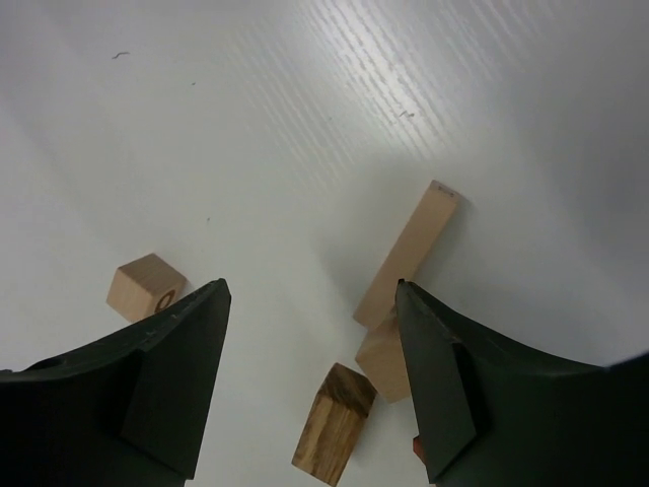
### Estimate how much forward motion is left before the fingertips draw even with the tan cube at (147, 284). Use a full sentence.
The approach-axis offset between the TCP and the tan cube at (147, 284) is 5.4 centimetres.

### Determine the left-right offset of the tan cube at (147, 284) from the fingertips. Use a full sentence.
Compared with the fingertips, the tan cube at (147, 284) sits off to the side by 10.2 centimetres to the left.

